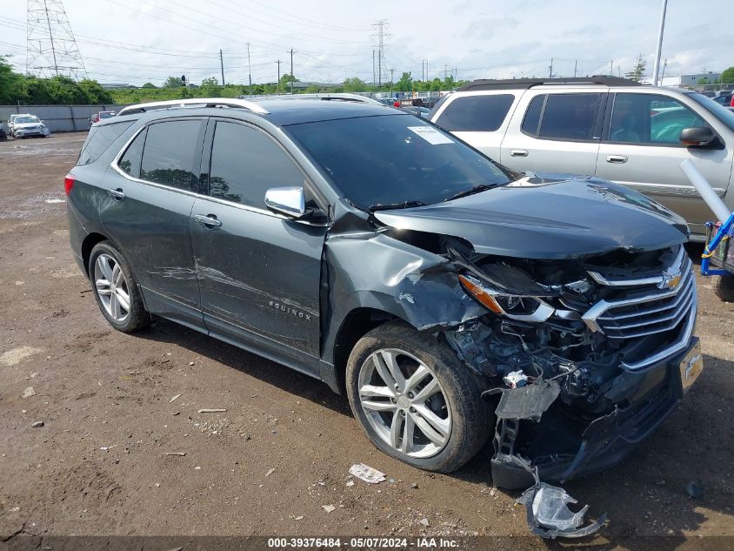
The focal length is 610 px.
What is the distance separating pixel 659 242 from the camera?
2.99 meters

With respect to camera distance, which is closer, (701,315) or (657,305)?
(657,305)

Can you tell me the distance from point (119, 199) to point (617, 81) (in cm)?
576

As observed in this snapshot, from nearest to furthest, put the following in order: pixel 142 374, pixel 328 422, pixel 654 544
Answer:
pixel 654 544 < pixel 328 422 < pixel 142 374

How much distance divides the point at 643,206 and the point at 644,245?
2.20 ft

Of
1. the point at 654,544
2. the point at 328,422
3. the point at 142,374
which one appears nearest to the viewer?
the point at 654,544

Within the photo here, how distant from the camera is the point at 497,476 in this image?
2.83 m

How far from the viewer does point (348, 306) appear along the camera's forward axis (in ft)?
10.6

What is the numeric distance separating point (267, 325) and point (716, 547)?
255cm

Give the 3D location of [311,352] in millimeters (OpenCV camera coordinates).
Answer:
(-321, 445, 3549)

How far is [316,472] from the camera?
3.30 meters

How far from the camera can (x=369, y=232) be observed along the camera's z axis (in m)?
3.21

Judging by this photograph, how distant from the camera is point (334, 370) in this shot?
3.48 meters

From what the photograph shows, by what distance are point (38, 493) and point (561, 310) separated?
2.86 m

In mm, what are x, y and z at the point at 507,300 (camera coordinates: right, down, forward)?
(652, 117, 2834)

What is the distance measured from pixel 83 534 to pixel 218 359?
1.94m

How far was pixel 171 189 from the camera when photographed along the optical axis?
4.36 metres

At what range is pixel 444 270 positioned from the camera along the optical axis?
116 inches

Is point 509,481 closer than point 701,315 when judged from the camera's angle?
Yes

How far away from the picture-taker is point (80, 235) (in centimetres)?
534

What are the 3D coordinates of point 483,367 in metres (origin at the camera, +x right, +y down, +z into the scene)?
(0.54, 0.42, 2.81)

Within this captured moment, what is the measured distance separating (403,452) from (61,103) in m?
69.8
